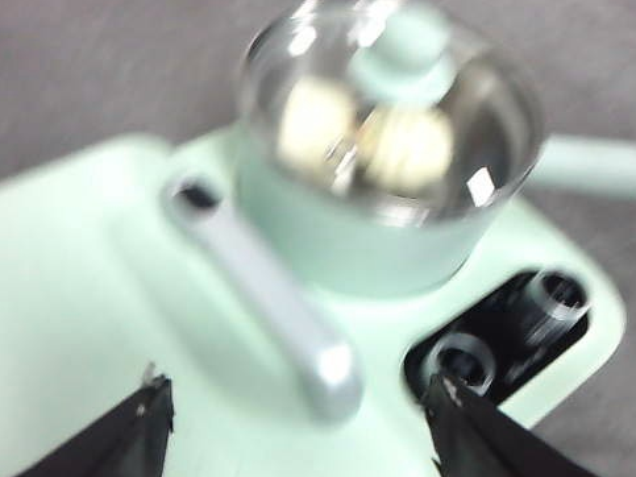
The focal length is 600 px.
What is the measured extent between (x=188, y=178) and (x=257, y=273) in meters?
0.061

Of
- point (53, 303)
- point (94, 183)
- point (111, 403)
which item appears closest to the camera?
point (111, 403)

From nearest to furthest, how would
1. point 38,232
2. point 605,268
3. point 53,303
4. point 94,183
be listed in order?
point 53,303 < point 38,232 < point 94,183 < point 605,268

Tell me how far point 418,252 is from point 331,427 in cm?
9.6

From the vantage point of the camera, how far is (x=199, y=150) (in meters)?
0.392

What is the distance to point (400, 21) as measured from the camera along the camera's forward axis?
0.286 meters

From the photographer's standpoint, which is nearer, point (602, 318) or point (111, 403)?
point (111, 403)

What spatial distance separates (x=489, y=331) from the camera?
1.119ft

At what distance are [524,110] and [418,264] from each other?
0.110 meters

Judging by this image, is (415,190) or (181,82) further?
(181,82)

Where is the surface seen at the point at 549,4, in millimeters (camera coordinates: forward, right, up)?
(640, 242, 244)

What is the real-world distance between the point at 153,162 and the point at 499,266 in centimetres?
21.7

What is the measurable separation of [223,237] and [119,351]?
0.070 metres

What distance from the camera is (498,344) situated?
1.106ft

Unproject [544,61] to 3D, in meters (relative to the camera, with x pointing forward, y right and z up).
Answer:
(0.586, 0.217, 0.170)

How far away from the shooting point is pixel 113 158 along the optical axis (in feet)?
1.092

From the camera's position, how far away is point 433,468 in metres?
0.292

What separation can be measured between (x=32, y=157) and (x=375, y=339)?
284 mm

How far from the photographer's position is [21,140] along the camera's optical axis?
0.439 metres

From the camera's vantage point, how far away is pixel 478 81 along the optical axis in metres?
0.361

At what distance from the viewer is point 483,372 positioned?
1.006 feet

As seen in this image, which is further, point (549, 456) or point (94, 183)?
point (94, 183)

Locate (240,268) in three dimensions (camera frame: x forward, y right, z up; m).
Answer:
(0.264, -0.035, -0.013)
